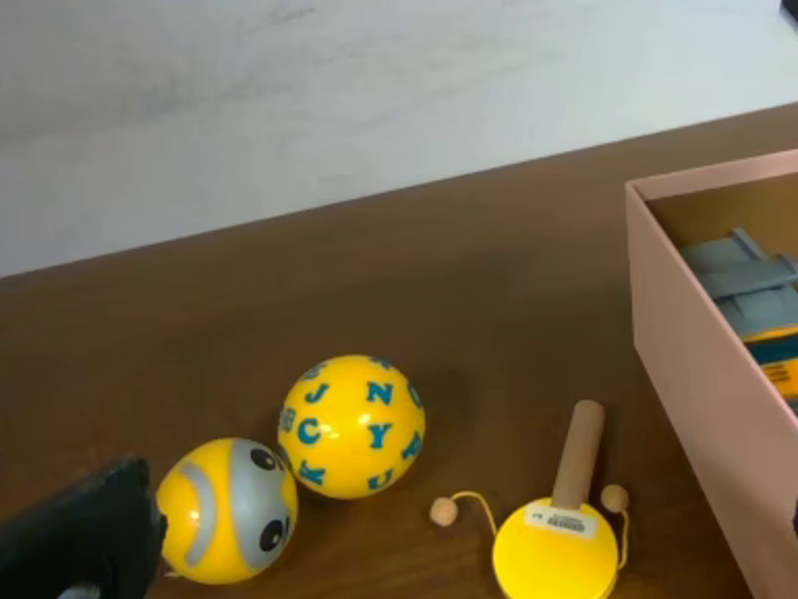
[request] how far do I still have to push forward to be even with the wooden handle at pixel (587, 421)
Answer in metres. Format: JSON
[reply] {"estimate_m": 0.176}
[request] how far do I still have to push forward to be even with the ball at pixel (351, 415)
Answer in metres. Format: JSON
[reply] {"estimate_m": 0.152}
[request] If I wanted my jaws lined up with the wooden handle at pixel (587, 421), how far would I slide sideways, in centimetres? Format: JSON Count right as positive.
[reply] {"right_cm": 4.8}
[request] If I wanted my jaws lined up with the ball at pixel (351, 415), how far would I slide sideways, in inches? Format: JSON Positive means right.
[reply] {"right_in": -2.2}
